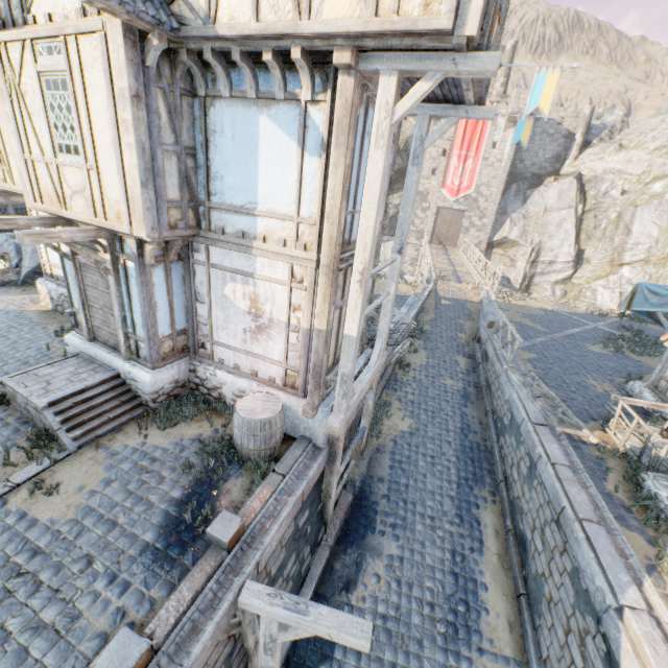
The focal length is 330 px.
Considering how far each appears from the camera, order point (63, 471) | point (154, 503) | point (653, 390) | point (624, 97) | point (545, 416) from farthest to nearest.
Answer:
point (624, 97), point (653, 390), point (545, 416), point (63, 471), point (154, 503)

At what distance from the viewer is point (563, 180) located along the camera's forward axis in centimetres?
3350

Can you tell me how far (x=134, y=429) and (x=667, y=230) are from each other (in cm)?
3779

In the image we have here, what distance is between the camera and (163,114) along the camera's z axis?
5.51 m

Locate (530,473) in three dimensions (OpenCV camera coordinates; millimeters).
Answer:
(4952, 3507, 8406)

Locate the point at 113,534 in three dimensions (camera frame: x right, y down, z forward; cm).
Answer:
(-339, 309, 513)

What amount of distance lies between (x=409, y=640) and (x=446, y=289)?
696 inches

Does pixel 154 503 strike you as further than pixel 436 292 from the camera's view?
No

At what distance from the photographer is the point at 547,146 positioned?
34469 millimetres

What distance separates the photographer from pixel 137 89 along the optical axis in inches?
201

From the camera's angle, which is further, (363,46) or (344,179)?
(344,179)

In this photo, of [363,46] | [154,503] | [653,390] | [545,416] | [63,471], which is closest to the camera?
[363,46]

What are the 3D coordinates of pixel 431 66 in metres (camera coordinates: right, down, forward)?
(1.25, -3.42, 4.27)

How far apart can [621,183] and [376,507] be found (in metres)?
38.9

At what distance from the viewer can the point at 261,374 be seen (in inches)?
296

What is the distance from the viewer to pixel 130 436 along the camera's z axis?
6965mm

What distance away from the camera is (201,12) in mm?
4754

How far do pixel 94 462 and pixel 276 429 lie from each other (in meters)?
3.43

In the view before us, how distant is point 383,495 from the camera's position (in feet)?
31.2

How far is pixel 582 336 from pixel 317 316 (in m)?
15.4

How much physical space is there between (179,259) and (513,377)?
33.9ft

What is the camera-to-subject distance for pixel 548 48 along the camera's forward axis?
76.8 meters

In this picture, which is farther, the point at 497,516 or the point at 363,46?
the point at 497,516
